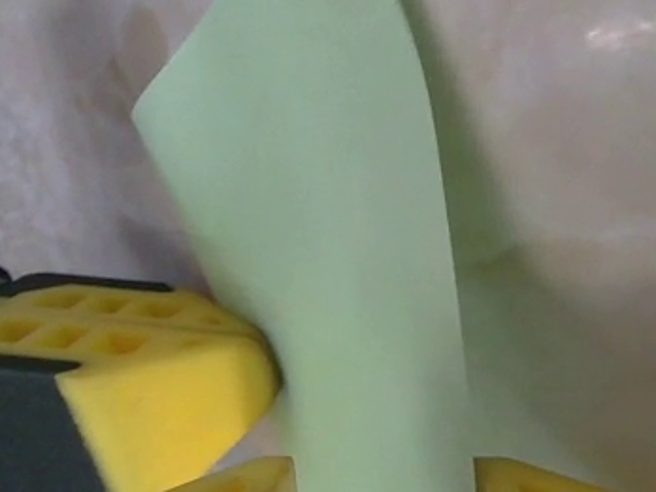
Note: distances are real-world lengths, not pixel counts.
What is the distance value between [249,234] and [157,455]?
0.045m

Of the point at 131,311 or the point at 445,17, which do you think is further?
the point at 131,311

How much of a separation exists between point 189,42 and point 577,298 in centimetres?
9.2

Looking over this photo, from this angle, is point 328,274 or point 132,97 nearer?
point 328,274

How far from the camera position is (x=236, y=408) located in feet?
0.494

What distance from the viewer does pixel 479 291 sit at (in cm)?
9.9

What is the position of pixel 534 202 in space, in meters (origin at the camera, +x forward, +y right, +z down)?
(0.085, 0.024, -0.005)

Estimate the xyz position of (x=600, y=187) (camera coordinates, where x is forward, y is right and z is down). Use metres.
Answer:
(0.077, 0.029, -0.006)

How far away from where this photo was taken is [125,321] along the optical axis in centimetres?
16.1

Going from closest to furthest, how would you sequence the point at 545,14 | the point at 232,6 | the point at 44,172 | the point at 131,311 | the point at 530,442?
1. the point at 545,14
2. the point at 530,442
3. the point at 232,6
4. the point at 131,311
5. the point at 44,172

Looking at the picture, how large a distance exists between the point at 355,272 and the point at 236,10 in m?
0.048

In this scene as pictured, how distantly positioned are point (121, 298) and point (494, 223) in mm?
107

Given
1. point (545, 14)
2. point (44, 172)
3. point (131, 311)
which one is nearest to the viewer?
point (545, 14)

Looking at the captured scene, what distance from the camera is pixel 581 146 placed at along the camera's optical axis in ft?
0.254

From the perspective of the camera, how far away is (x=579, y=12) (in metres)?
0.072

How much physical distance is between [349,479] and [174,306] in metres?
0.058

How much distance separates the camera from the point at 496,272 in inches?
3.74

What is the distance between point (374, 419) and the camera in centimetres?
12.8

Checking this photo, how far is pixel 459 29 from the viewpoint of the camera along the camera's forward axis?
87 mm

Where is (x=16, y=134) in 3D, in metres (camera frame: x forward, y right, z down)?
(0.298, -0.122, -0.044)

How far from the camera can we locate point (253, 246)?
5.84 inches

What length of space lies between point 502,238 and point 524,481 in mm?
29

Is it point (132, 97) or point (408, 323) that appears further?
point (132, 97)
